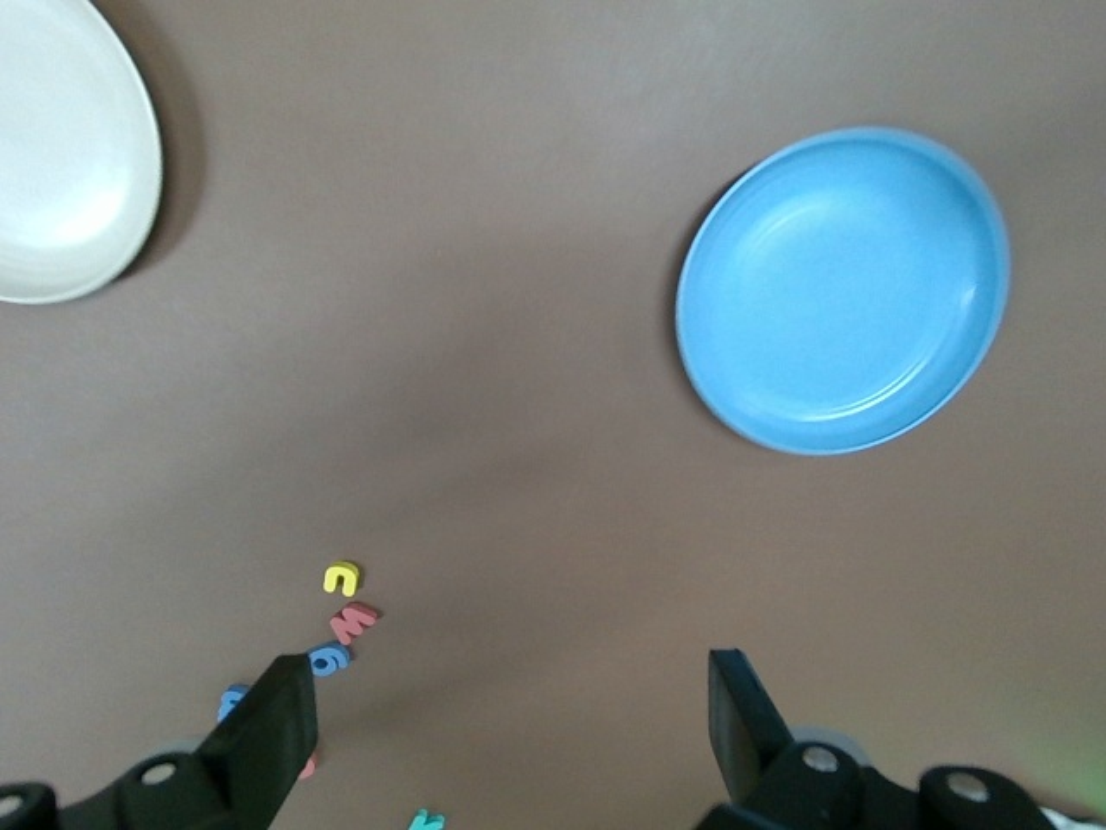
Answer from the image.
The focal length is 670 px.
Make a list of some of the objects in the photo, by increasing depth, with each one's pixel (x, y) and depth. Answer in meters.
white plate: [82, 161], 0.408 m
blue plate: [847, 286], 0.424 m
yellow letter: [346, 573], 0.498 m
red letter: [353, 619], 0.511 m

